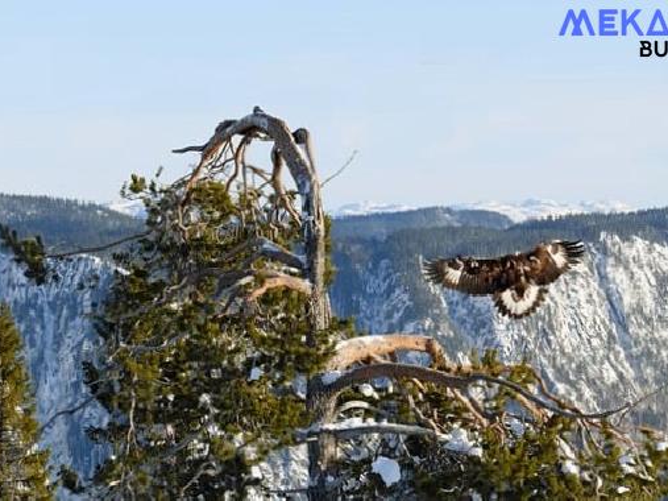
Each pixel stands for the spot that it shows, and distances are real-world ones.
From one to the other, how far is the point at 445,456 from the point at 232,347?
3.05 m

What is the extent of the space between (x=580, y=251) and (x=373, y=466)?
16.7ft

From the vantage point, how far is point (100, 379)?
17162 mm

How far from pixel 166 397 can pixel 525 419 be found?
5.13 meters

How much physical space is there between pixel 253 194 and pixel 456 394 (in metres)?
4.57

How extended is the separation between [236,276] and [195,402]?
2.14 meters

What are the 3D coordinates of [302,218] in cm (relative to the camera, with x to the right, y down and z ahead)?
(-38, -39, 1723)

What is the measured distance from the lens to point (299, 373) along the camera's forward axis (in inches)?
654

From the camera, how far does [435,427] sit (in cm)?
1686

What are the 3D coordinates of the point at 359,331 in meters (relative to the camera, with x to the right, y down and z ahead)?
(0.35, 1.13, 19.98)

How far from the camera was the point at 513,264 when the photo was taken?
19.7 meters

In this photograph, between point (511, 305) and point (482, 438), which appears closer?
point (482, 438)

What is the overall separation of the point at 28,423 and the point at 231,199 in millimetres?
24150

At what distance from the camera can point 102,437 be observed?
74.5 ft

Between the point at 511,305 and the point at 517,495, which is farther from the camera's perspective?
the point at 511,305

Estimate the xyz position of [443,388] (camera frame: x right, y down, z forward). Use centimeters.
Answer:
(135, 170, 1766)

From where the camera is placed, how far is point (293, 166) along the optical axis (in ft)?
56.6

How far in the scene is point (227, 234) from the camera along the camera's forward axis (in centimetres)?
2016

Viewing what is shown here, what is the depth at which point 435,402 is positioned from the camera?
1778 centimetres

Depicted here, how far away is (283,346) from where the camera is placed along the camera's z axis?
16368 millimetres
